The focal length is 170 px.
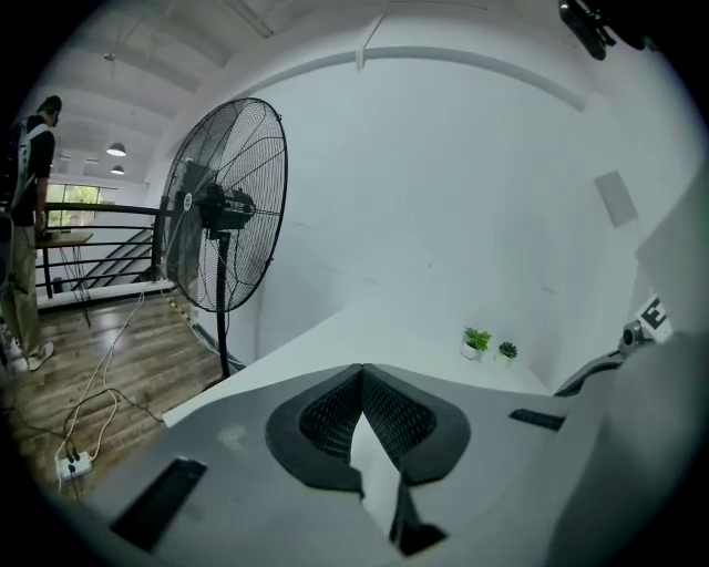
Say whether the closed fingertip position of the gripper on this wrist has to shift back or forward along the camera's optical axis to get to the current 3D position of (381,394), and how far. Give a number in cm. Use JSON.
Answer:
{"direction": "back", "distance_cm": 2.9}

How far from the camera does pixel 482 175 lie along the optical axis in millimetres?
439

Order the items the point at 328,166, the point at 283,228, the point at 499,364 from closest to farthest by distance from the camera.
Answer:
the point at 499,364, the point at 328,166, the point at 283,228

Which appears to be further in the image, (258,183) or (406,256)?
(258,183)

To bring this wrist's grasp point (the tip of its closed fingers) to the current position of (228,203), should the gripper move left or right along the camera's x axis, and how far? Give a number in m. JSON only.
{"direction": "left", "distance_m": 0.453}

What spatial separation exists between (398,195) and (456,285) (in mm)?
371

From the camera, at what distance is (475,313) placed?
498 mm

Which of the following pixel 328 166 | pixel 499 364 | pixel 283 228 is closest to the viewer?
pixel 499 364

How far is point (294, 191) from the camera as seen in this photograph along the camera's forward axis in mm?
673

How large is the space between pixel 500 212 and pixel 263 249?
3.291 feet

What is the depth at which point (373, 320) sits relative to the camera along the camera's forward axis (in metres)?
0.60

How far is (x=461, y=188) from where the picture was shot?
471 millimetres

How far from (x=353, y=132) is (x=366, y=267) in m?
0.58

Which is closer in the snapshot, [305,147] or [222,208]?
[222,208]

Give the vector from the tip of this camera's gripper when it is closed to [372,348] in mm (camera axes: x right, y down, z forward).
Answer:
(30, 116, 310)

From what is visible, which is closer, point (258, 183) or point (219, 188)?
point (219, 188)

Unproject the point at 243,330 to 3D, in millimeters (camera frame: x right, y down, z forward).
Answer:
(-689, 281, 868)

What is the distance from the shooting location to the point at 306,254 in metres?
0.68

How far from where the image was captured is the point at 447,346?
528 millimetres

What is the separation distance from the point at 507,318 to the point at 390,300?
42.8 cm

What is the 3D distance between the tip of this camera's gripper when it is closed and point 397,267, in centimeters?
49.2

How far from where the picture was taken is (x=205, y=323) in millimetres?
1049

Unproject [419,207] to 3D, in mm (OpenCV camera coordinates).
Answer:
(210, -262, 526)

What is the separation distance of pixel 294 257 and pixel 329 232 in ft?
0.66

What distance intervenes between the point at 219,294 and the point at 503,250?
105.1 cm

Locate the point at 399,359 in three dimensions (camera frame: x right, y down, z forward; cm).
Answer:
(10.5, 19.3, 39.7)

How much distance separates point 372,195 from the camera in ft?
1.87
